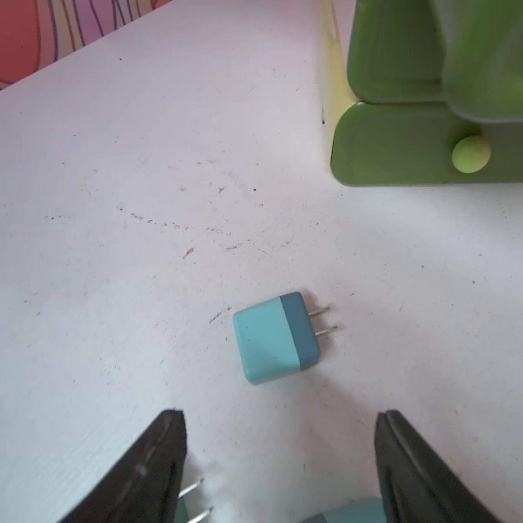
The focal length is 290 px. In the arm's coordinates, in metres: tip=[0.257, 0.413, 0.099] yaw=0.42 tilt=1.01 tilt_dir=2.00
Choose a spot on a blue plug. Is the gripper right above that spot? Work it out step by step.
Blue plug: at (275, 337)
Where the gripper would land: (290, 439)
Offset right in the image ≈ -0.009 m
Offset up in the image ≈ 0.049 m
Image right, in the arm's axes = (cos(yaw), sin(yaw)) = (cos(0.42), sin(0.42)) = (0.913, 0.408)
Image up, in the arm's axes = (-sin(yaw), cos(yaw)) = (-0.408, 0.913)
Move = offset right · image right + offset up · image up = -0.009 · (0.913, 0.408) + 0.049 · (-0.408, 0.913) = (-0.028, 0.041) m
New position = tip + move = (0.257, 0.413) + (-0.028, 0.041) = (0.229, 0.454) m
Length of the move = √((-0.028)² + 0.041²) = 0.050 m
Lined up (within 0.02 m)? 0.050 ≥ 0.02, so no
